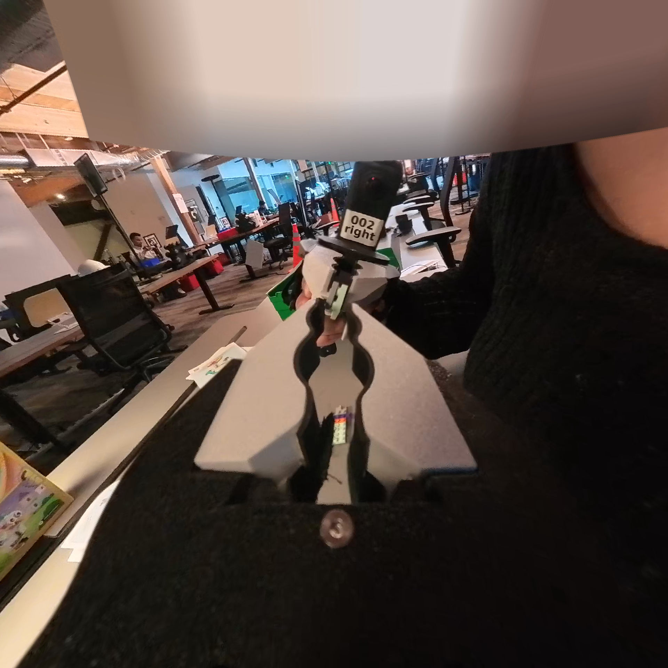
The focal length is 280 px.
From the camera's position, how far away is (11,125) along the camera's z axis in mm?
4057

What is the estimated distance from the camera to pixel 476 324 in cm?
33.9

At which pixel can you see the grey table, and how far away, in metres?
[108,444], 0.516 metres

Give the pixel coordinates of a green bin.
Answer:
(280, 302)

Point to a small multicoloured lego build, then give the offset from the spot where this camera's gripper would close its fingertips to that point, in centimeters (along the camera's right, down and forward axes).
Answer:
(341, 428), offset (1.1, 14.5, 23.2)

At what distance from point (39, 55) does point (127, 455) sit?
369.2 cm

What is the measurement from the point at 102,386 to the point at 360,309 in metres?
3.538

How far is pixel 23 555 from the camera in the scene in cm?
35.5

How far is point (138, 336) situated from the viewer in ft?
6.822

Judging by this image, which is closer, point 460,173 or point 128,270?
point 128,270

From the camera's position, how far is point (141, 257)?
4.041 m

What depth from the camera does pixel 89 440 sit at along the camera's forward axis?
1.794ft

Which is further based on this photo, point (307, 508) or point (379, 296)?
point (379, 296)

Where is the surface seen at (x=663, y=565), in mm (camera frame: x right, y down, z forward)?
(139, 98, 118)

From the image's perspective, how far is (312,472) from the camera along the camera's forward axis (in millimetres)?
338

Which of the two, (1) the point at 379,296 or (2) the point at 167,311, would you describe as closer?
(1) the point at 379,296

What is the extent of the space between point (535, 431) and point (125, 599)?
209 millimetres

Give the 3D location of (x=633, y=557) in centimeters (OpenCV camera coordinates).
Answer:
(13.6, 10.2, 12.7)

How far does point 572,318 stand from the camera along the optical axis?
166mm

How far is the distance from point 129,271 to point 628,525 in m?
2.489
